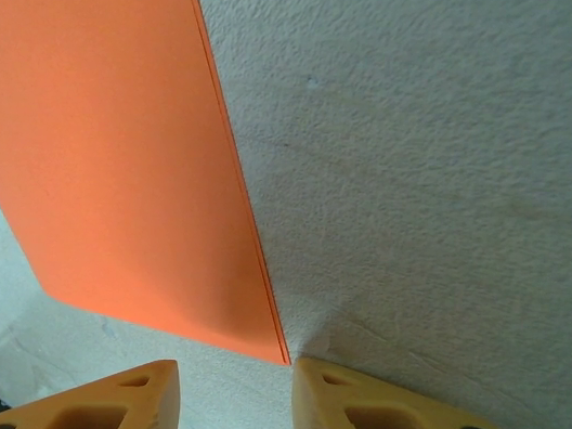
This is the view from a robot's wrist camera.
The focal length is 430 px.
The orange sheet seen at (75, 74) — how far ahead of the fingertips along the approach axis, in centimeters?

Around 2.0 cm.

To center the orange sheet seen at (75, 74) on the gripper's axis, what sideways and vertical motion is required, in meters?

Left: 0.033 m, up: 0.061 m.

